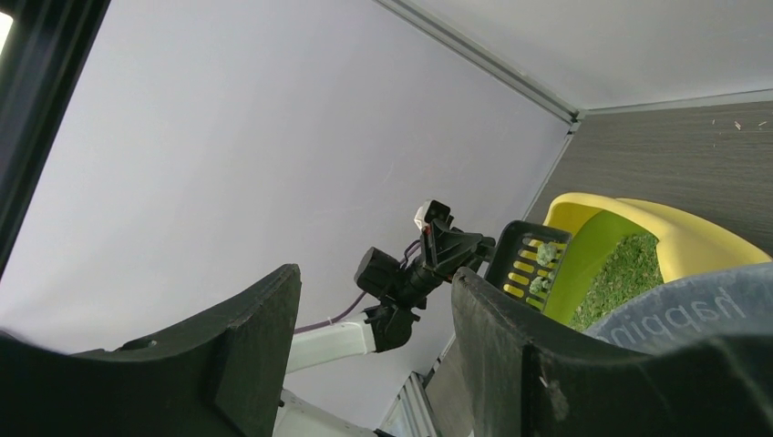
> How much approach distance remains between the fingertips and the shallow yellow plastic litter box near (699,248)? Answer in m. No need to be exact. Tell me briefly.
Close to 0.11 meters.
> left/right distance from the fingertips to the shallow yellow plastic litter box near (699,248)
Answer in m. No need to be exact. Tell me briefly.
Estimate: 0.27 meters to the right.
